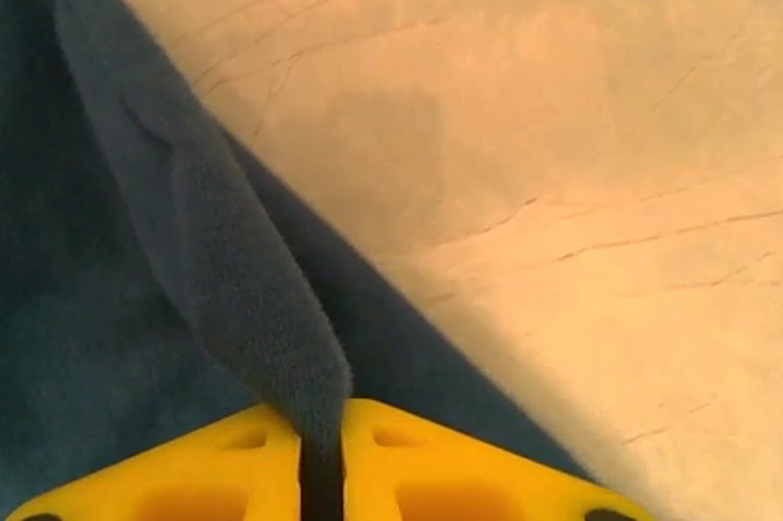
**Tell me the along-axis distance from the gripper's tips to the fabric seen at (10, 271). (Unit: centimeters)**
It's 3.6 centimeters.

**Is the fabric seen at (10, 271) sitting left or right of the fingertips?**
For the fabric seen at (10, 271), it's left.

